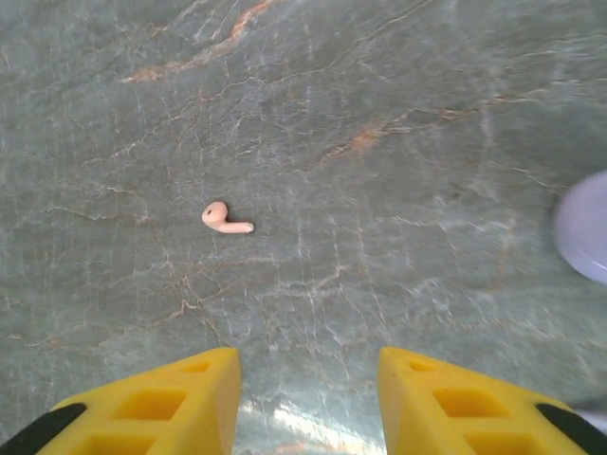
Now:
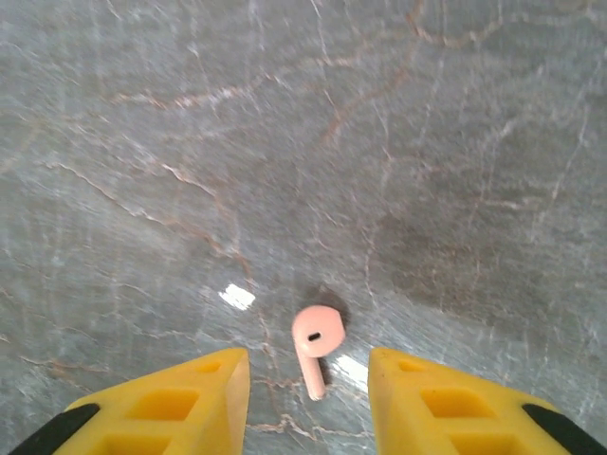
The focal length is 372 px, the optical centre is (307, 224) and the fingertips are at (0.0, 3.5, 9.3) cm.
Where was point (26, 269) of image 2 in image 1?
[33, 279]
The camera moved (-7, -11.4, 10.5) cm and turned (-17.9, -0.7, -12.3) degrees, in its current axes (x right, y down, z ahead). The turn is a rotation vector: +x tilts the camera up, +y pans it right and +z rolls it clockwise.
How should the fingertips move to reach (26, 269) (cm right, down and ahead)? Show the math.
Same point in image 1: (33, 279)
Lens distortion: small
Corrected for the turn = (33, 279) rotated by (17.9, 0.7, 12.3) degrees = (40, 102)
Parallax in y = 102 - 269 = -167 px
Pixels from centre = 102 - 224 = -122 px
Depth = (focal length × move down - pixels from centre × move ahead) / parallax = (372 × (-11.4) - (-122) × 10.5) / (-167) = (-4240.8 - (-1281)) / (-167) = -2959.8 / (-167) = 17.7 cm
Right of the camera ≈ -13.6 cm
Down from the camera ≈ 2.2 cm
Offset = (right, down, depth) - fingertips = (-13.6, 2.2, 17.7) - (0.0, 3.5, 9.3) = (-13.6, -1.3, 8.4) cm
Between the fingers? no
